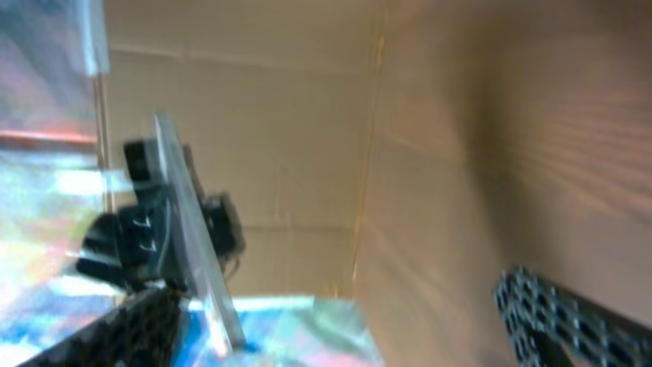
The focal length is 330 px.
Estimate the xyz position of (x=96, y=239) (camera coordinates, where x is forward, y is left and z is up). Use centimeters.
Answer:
(32.0, 22.1, -5.6)

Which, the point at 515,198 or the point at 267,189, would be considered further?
the point at 267,189

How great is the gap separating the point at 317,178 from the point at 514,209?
499 millimetres

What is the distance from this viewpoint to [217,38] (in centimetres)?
67.0

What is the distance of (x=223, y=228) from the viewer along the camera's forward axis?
0.316 metres

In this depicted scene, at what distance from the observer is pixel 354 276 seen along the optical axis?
2.898 feet

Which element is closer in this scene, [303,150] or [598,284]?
[598,284]

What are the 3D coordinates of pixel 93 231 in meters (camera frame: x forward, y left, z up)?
(0.323, 0.227, -0.049)

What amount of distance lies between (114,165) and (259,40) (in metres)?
0.406

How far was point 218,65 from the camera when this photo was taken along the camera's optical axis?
0.685 metres

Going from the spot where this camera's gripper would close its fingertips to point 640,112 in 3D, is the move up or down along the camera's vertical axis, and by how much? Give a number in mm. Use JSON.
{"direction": "up", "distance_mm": 86}

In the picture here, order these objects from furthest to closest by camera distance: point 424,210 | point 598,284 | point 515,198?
point 424,210 → point 515,198 → point 598,284

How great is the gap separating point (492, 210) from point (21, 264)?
36.91 inches

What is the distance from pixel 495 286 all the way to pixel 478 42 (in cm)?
30.5

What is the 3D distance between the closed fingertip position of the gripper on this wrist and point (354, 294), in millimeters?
832

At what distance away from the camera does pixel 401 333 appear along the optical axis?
0.599 meters

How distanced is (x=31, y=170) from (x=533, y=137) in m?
0.878

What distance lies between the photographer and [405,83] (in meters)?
0.628

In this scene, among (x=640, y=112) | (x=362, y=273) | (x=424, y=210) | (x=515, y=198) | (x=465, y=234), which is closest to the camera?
(x=640, y=112)

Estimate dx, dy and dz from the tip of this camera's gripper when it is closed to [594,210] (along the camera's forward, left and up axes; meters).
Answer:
(0.178, -0.226, 0.011)

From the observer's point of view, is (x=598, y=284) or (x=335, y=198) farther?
(x=335, y=198)

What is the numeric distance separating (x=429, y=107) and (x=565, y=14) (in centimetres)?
24.3

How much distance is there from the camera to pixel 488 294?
0.389 meters

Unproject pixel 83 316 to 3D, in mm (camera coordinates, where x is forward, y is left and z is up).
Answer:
(784, 575, -323)

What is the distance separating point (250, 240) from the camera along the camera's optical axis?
81.4 centimetres

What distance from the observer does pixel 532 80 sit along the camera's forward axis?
340mm

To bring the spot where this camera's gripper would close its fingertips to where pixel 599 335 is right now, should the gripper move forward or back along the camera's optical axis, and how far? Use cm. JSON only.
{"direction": "back", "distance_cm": 3.1}
